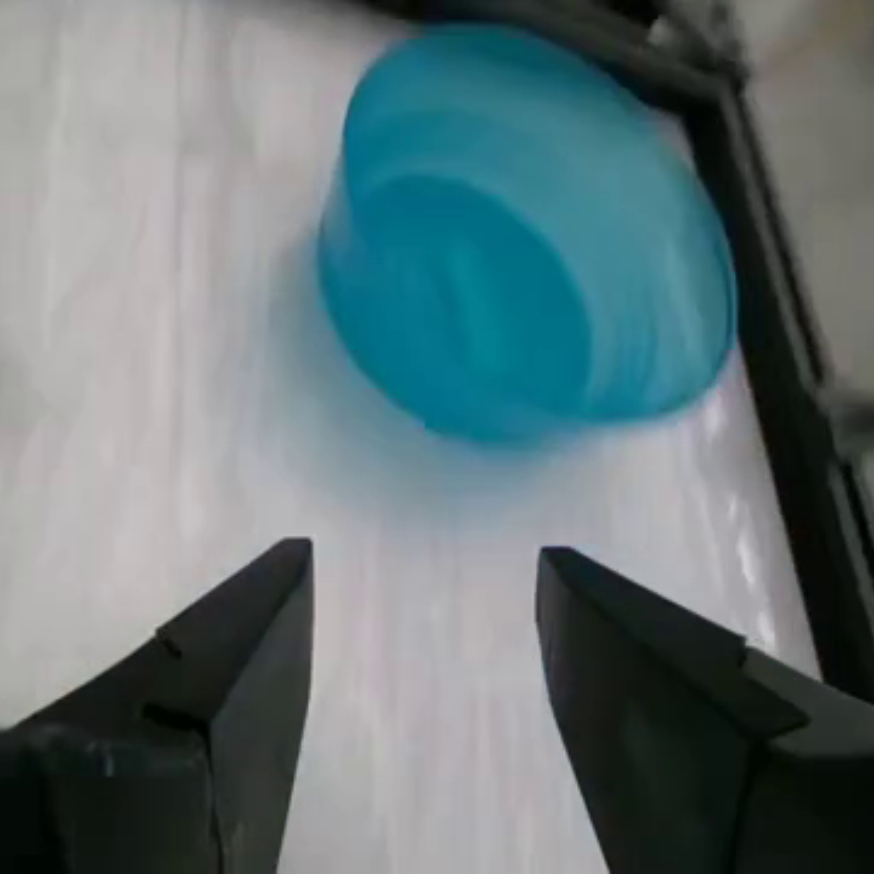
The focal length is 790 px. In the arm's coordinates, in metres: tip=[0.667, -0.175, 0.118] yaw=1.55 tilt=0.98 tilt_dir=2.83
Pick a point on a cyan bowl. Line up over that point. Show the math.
Cyan bowl: pixel (525, 236)
Where the gripper would land: (230, 718)
Gap right in the picture ≈ 0.086 m
Gap up in the picture ≈ 0.168 m
Picture right, in the arm's axes = (cos(yaw), sin(yaw)) = (cos(1.55), sin(1.55)) = (0.021, 1.000)
Picture up, in the arm's axes = (-sin(yaw), cos(yaw)) = (-1.000, 0.021)
Move = gap right × picture right + gap up × picture up = 0.086 × (0.021, 1.000) + 0.168 × (-1.000, 0.021) = (-0.166, 0.090) m
New position = tip + move = (0.667, -0.175) + (-0.166, 0.090) = (0.501, -0.085) m
Length of the move = √((-0.166)² + 0.090²) = 0.189 m
Lined up to begin with (within 0.02 m)? 0.189 ≥ 0.02, so no
